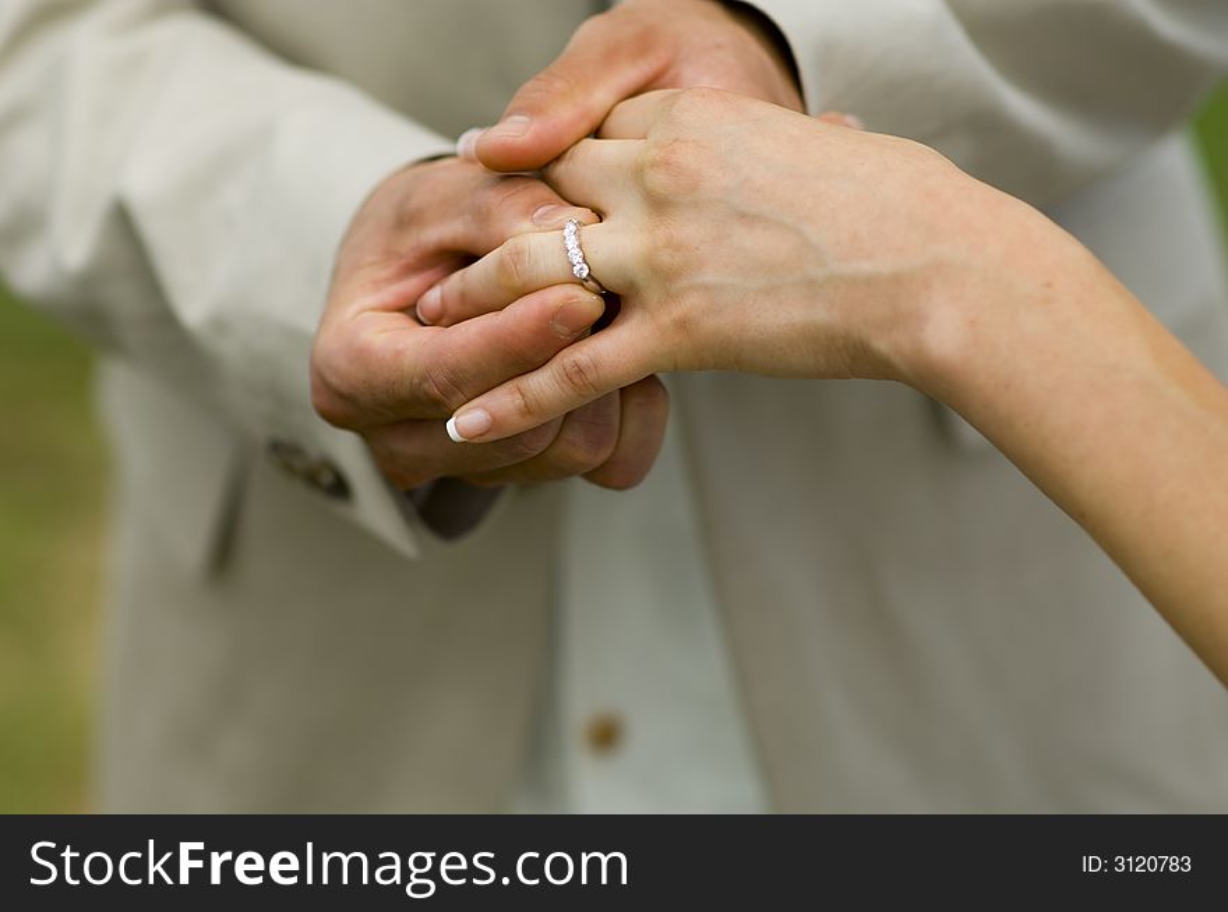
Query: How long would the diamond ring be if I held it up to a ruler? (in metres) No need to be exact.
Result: 0.02
